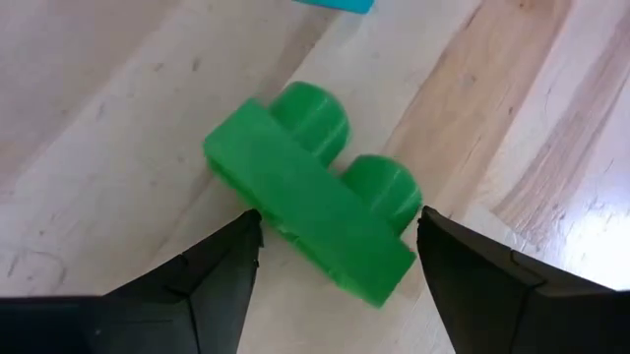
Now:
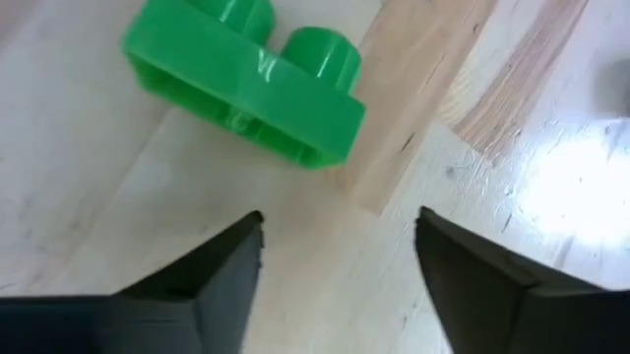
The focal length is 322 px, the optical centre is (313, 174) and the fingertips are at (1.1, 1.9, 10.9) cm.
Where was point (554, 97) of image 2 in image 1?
[599, 177]
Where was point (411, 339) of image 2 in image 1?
out of view
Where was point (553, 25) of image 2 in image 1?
[592, 104]
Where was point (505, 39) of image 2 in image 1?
[542, 120]
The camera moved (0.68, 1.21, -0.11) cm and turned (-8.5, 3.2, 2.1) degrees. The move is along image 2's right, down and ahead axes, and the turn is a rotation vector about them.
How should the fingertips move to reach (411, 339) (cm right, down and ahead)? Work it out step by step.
In image 1: out of view, so can't triangulate
Depth ≈ 13.8 cm
Right of the camera ≈ 4.3 cm
Down from the camera ≈ 7.2 cm
Offset = (right, down, depth) - fingertips = (4.3, 7.2, 13.8) - (1.1, 1.9, 10.9) = (3.2, 5.3, 2.9) cm
Is that point where the fingertips would close? no
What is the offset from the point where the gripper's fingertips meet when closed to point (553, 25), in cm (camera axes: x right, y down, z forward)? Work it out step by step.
In image 1: (592, 104)
Lens distortion: small, but the parallax is too slight for a reliable depth
Depth ≈ 15.2 cm
Right of the camera ≈ 11.5 cm
Down from the camera ≈ -7.2 cm
Offset = (right, down, depth) - fingertips = (11.5, -7.2, 15.2) - (1.1, 1.9, 10.9) = (10.4, -9.1, 4.3) cm
Is that point where the fingertips would close? no
